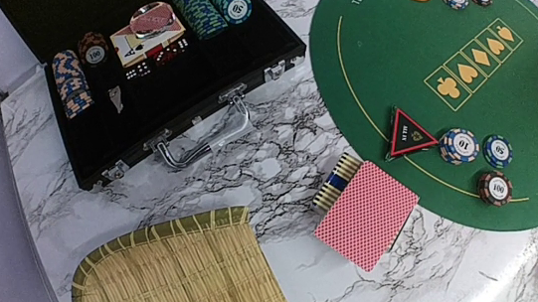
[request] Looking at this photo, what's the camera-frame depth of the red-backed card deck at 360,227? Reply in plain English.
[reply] The red-backed card deck at 360,227 is at a depth of 30.2 centimetres.
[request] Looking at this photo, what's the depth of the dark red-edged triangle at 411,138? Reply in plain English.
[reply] The dark red-edged triangle at 411,138 is at a depth of 36.1 centimetres.
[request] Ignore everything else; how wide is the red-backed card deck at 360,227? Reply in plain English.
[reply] A grasp on the red-backed card deck at 360,227 requires a jaw opening of about 6.4 centimetres.
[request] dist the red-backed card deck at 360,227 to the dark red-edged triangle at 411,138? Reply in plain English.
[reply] The straight-line distance between the red-backed card deck at 360,227 and the dark red-edged triangle at 411,138 is 12.3 centimetres.
